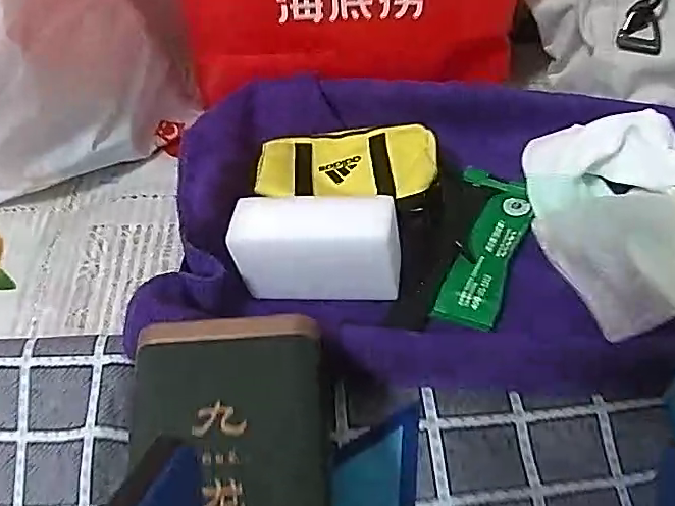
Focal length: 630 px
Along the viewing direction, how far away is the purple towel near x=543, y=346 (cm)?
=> 28.3
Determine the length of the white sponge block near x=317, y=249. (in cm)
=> 8.4
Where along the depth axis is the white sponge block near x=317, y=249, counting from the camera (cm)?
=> 29.8
